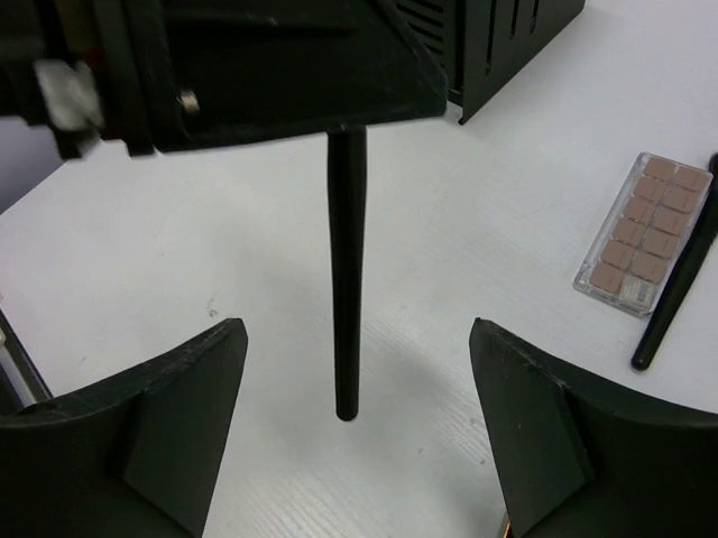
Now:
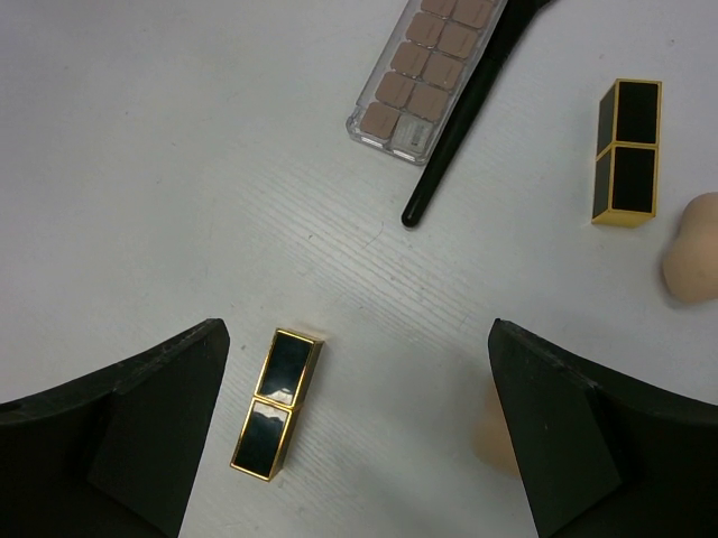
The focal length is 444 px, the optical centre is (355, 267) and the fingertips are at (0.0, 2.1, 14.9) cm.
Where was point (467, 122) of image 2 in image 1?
[686, 285]
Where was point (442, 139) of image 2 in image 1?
[663, 298]
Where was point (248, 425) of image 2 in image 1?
out of view
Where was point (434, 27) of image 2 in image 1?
[648, 209]
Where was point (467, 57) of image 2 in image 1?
[679, 234]
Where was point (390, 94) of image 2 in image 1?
[614, 257]
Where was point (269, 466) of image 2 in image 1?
out of view
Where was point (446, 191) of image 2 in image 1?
[672, 341]
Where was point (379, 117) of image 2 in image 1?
[606, 274]
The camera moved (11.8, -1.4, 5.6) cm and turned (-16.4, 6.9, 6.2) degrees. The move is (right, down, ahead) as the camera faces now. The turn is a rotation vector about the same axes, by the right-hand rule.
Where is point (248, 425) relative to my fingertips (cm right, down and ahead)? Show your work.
In image 1: out of view, so can't triangulate
Depth by eye ≈ 22.3 cm
Right of the camera = (x - centre x) * depth / focal length = (248 - 355) * 22.3 / 444 = -5.4 cm
Down from the camera = (y - centre y) * depth / focal length = (425 - 267) * 22.3 / 444 = 7.9 cm
From the fingertips = (right, down, depth) - fingertips = (-5.4, 7.9, 22.3) - (0.0, 2.1, 14.9) = (-5.4, 5.8, 7.4) cm
Is that point where the fingertips would close? no
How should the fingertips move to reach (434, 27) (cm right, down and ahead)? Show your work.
In image 1: (648, 209)
Lens distortion: small
Without the rotation = (648, 209) rotated by (16.4, -6.9, -6.2) degrees = (584, 50)
Parallax in x = 584 - 434 = 150 px
Pixels from centre = 584 - 355 = 229 px
Depth = (focal length * move right - pixels from centre * move ahead) / parallax = (444 * 11.8 - 229 * 5.6) / 150 = (5239.2 - 1282.4) / 150 = 3956.8 / 150 = 26.4 cm
Right of the camera ≈ 4.8 cm
Down from the camera ≈ -14.4 cm
From the fingertips = (right, down, depth) - fingertips = (4.8, -14.4, 26.4) - (0.0, 2.1, 14.9) = (4.8, -16.5, 11.5) cm
Is that point where the fingertips would close? no
